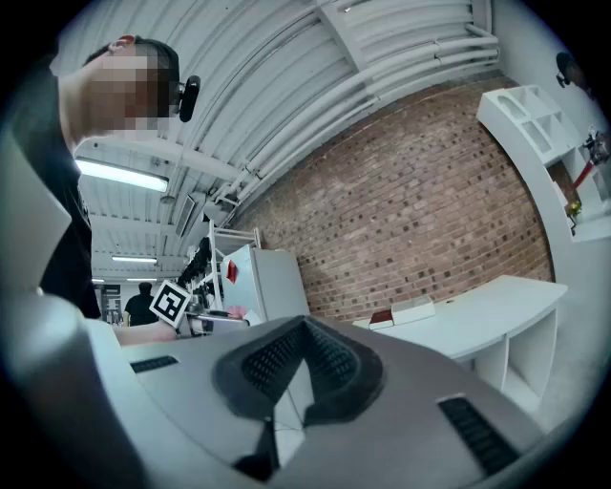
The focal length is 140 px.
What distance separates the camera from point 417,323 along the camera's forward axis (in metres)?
0.643

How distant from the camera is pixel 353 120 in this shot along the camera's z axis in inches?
48.94

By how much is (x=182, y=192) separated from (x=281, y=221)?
5.876 ft

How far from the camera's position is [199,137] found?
1.231 metres

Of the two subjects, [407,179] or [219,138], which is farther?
[219,138]

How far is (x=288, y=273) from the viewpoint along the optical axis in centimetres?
123.9

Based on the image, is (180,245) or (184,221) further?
(180,245)

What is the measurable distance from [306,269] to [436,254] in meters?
1.109

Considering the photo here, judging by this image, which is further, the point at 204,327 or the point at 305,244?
the point at 305,244

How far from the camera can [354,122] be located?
124.7cm

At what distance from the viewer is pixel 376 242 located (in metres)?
1.064

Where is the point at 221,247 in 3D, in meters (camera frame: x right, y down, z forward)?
(-1.042, 0.044, 1.613)

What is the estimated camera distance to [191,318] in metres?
0.204

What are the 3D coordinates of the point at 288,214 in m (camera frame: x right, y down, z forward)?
(-0.208, -0.343, 1.619)

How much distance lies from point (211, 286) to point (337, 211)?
1453 mm

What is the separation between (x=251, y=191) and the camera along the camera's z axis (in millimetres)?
1805

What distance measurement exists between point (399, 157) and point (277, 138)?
1147 mm

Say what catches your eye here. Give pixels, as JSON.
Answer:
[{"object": "table", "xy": [496, 310]}]
